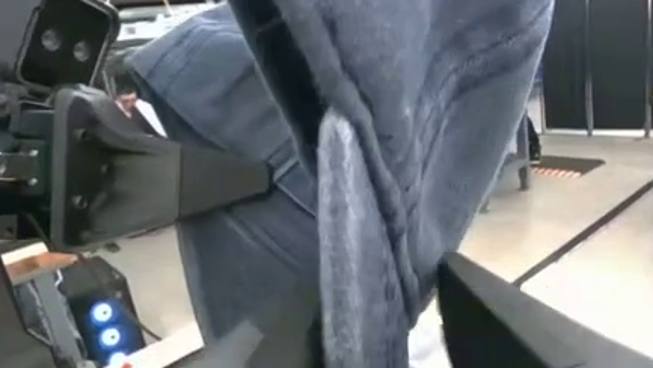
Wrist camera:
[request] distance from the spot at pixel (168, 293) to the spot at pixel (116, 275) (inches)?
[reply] roughly 32.9 in
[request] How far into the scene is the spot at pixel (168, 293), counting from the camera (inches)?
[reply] roughly 119.3 in
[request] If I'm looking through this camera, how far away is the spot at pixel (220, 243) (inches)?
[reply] roughly 7.6 in
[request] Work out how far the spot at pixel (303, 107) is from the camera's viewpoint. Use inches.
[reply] roughly 3.2 in
